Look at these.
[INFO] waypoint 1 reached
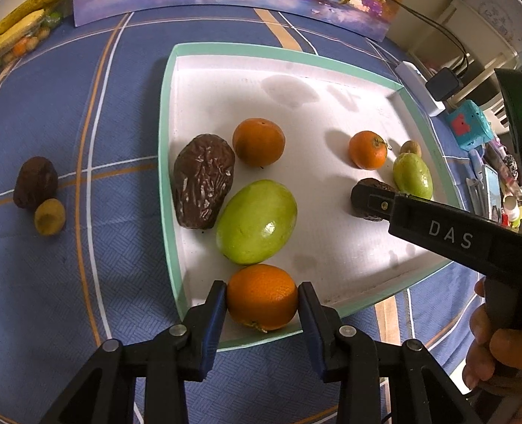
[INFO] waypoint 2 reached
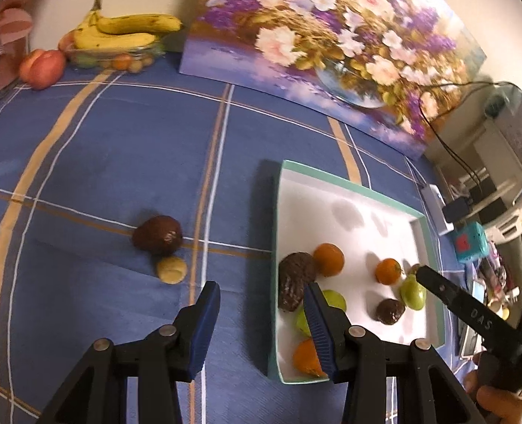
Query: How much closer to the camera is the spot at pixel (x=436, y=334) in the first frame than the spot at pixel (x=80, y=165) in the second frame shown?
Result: 2.8 centimeters
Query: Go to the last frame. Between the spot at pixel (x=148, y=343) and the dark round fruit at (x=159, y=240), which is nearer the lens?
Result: The spot at pixel (x=148, y=343)
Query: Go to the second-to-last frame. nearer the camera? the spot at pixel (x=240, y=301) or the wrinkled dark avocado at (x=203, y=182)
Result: The spot at pixel (x=240, y=301)
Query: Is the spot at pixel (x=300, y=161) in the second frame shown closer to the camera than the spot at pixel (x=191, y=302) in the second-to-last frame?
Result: No
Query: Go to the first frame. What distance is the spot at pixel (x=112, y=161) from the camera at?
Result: Approximately 13.9 centimeters
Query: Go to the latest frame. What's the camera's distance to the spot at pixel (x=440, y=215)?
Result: Approximately 39.3 centimeters
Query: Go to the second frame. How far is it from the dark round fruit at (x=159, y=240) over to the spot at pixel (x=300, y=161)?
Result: Approximately 21.4 centimeters
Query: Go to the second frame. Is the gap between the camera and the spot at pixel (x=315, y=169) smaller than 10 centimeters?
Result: No
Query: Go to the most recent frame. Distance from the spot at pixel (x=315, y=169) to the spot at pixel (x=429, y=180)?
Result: Approximately 46.0 centimeters
